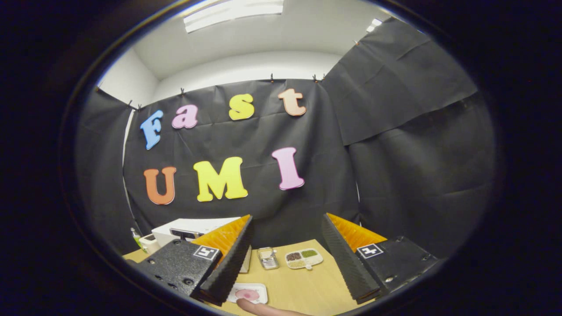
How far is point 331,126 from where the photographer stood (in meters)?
0.969

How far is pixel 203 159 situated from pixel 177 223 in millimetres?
497

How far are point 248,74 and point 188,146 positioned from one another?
871mm

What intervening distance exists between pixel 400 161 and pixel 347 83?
68.9 cm

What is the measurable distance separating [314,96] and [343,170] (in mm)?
699

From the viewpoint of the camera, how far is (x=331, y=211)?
2.791 ft

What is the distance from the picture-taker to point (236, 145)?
35.15 inches

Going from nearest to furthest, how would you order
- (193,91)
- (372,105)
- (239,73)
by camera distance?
(372,105), (193,91), (239,73)

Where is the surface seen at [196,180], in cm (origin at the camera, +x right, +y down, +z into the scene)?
(-54.8, 13.8, 78.8)

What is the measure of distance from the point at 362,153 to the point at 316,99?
0.594 m

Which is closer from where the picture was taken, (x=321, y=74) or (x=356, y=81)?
(x=356, y=81)

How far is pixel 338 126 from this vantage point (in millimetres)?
972

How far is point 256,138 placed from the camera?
3.008 feet

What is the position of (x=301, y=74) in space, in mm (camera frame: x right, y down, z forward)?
(196, -963, 1115)

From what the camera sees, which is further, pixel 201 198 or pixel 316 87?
pixel 316 87

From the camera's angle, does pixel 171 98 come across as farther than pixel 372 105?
Yes

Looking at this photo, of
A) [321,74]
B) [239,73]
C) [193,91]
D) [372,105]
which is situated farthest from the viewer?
[321,74]

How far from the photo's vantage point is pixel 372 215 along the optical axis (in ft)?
2.355

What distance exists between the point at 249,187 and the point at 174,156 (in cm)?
59.8

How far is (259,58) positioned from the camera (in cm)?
111.8

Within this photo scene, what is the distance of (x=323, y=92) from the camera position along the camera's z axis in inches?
40.64

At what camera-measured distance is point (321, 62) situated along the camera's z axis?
45.33 inches

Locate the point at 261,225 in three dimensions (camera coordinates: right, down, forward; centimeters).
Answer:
(-12.5, 45.0, 77.5)
